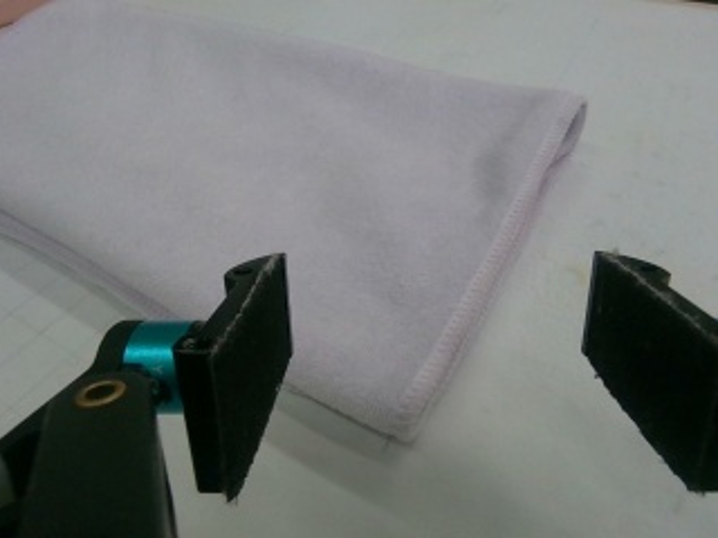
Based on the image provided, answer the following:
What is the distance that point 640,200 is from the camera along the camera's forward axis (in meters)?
0.209

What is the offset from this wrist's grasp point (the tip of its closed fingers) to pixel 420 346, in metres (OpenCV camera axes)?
(0.006, 0.018, 0.054)

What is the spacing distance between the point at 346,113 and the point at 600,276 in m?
0.195

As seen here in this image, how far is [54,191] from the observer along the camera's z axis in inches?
9.44

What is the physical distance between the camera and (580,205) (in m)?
0.210

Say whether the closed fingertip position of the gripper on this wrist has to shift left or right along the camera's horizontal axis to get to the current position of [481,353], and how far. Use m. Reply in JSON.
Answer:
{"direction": "right", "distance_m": 0.026}

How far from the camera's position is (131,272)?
0.661ft

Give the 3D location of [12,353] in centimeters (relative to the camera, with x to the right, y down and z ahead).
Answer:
(-12.4, 3.0, 18.1)

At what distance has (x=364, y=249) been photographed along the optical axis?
200 millimetres

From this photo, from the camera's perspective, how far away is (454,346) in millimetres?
165

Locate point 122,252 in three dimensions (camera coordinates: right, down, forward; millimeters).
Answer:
(-99, -7, 210)

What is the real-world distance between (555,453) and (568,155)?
0.154 m

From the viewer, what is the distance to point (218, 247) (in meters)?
0.205

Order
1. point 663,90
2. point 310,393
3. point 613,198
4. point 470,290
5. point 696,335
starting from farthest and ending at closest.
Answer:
1. point 663,90
2. point 613,198
3. point 470,290
4. point 310,393
5. point 696,335

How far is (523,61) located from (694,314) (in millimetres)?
280

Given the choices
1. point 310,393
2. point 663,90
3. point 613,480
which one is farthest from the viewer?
point 663,90

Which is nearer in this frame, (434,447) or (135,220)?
(434,447)

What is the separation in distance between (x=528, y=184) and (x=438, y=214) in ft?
0.135

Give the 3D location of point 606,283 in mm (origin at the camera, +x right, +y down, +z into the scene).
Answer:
(47, 3, 90)

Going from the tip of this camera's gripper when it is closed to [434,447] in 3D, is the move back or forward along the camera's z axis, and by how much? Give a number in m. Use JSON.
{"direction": "forward", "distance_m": 0.030}

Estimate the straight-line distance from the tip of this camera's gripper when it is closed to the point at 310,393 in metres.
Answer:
0.064

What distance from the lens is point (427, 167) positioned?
22.9 cm

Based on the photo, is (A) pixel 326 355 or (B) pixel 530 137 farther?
(B) pixel 530 137

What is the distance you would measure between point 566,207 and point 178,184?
0.179 metres

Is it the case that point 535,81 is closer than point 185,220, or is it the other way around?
point 185,220

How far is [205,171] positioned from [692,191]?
227 millimetres

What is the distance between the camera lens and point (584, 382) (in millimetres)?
152
